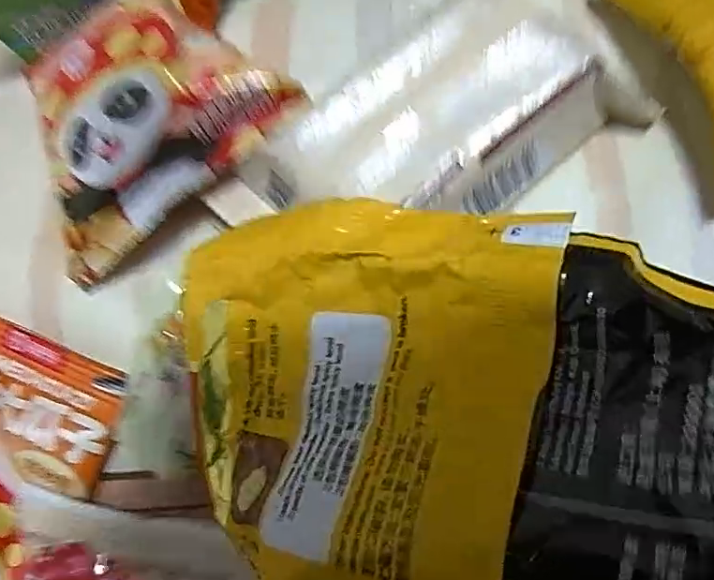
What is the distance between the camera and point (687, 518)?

Around 0.055 metres.

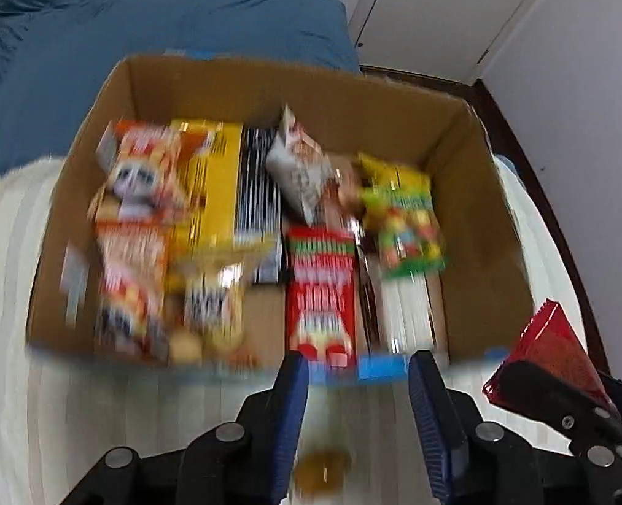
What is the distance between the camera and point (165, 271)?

Around 0.263 metres.

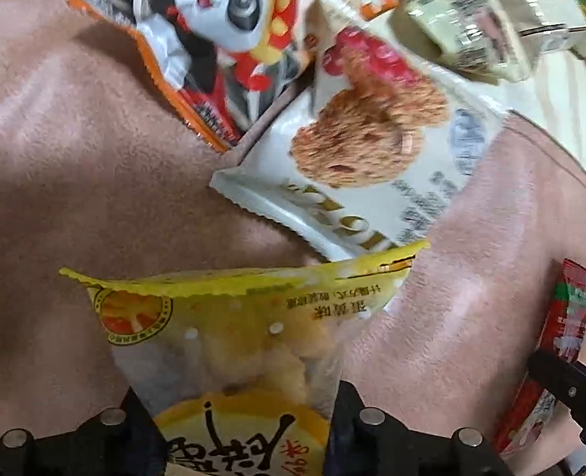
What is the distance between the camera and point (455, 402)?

Around 0.141 metres.

